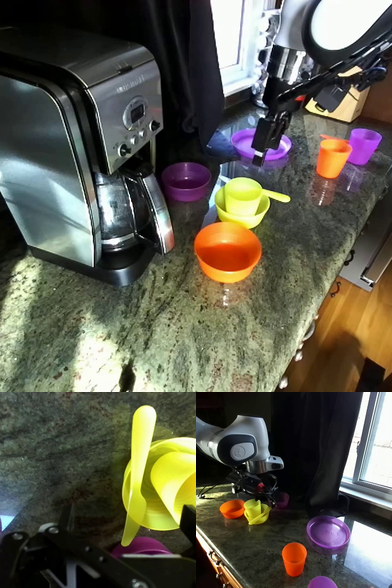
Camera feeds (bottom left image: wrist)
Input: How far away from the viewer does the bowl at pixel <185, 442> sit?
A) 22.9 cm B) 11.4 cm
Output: A
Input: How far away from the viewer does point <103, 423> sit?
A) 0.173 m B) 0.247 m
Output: B
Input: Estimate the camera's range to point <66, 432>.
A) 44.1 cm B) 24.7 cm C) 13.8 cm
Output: B
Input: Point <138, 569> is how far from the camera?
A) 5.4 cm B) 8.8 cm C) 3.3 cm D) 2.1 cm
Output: B
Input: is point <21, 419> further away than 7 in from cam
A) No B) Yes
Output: B
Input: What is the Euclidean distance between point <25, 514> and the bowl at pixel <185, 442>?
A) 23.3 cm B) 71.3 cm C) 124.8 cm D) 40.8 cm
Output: A
